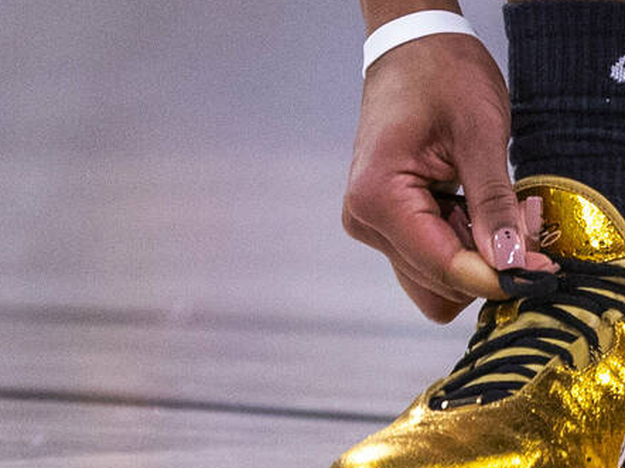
Can you estimate how wide the white wristband actually is? -> 0.01 meters
how far is the white wristband at <412, 33> from the black crew sock at <608, 106> in real life -> 0.09 meters
